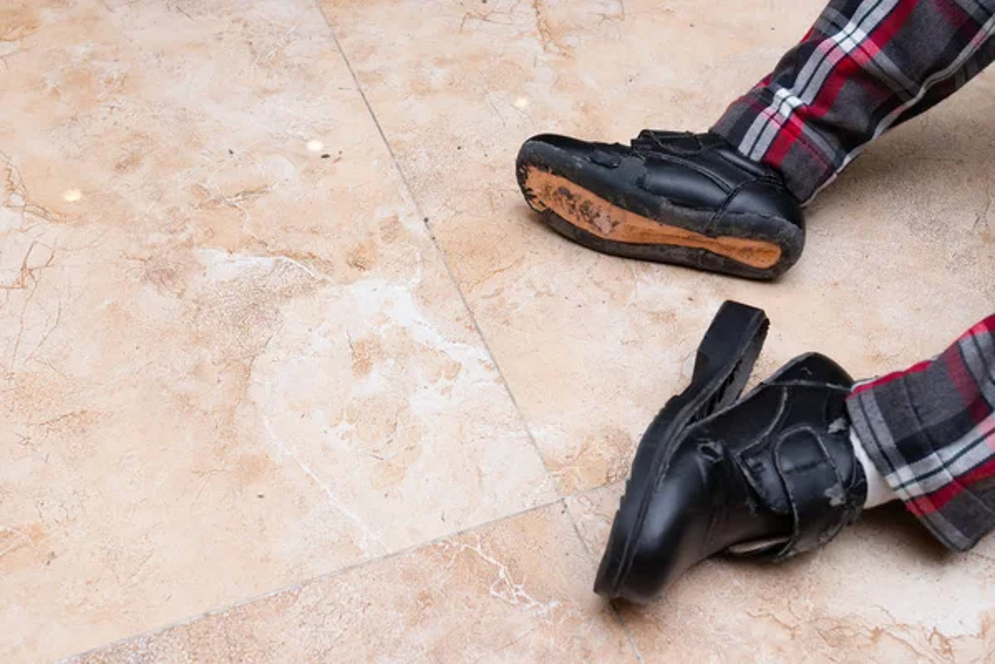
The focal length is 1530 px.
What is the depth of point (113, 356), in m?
1.090
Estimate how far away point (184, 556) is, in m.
0.980
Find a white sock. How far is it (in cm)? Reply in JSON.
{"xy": [873, 477], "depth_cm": 97.3}
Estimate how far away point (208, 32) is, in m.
1.380
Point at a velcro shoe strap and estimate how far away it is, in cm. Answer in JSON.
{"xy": [810, 490], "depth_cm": 95.4}
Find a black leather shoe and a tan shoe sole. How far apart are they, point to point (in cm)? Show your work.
Black leather shoe: at (735, 465), depth ≈ 95.4 cm
Tan shoe sole: at (635, 224), depth ≈ 114.7 cm
Gap across the image ≈ 17.0 cm
Depth gap = 114.7 − 95.4 = 19.3 cm
Distance = √(gap across the image² + depth gap²) = √(17.0² + 19.3²) = 25.7 cm
